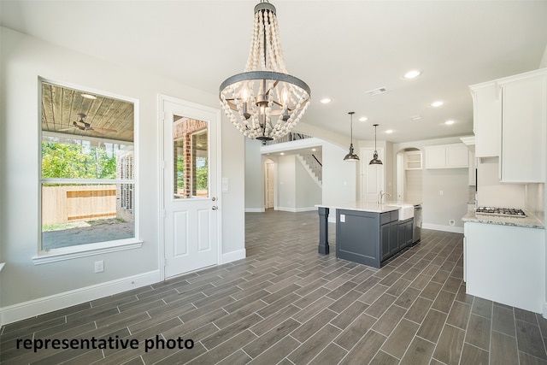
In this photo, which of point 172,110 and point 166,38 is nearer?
point 166,38

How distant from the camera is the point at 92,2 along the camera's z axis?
5.94ft

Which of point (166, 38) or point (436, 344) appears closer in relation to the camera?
point (436, 344)

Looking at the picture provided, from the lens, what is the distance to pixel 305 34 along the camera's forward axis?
85.3 inches

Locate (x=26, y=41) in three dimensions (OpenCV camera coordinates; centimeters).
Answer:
(-239, -136, 222)

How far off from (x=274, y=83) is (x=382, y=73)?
84.0 inches

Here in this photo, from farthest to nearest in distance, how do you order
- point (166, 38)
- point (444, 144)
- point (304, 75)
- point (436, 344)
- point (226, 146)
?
point (444, 144), point (226, 146), point (304, 75), point (166, 38), point (436, 344)

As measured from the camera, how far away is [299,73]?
9.60 ft

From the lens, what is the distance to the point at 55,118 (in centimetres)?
247

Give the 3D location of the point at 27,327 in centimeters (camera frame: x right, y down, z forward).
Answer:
(-223, 132, 208)

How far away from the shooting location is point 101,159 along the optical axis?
2729 millimetres

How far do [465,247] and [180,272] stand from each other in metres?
3.77

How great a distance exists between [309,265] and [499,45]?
3.47m

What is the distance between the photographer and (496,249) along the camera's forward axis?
8.35 ft

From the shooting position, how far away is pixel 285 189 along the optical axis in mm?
10812

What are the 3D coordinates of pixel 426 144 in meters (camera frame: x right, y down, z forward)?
(4.66, -1.17, 7.00)

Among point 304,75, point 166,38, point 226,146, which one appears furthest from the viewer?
point 226,146

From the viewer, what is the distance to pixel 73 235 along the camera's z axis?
256 centimetres

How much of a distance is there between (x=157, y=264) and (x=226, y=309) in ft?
4.17

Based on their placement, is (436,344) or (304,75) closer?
(436,344)

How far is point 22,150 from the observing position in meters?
2.19

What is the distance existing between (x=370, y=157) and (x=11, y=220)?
7743mm

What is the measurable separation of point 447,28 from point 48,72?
3866mm
